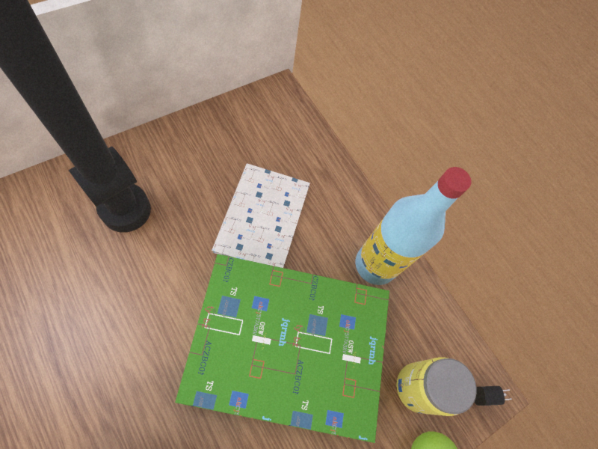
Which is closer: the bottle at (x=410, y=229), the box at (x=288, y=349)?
The bottle
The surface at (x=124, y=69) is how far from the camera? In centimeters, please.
64.2 centimeters
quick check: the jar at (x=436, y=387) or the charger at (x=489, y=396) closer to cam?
The jar
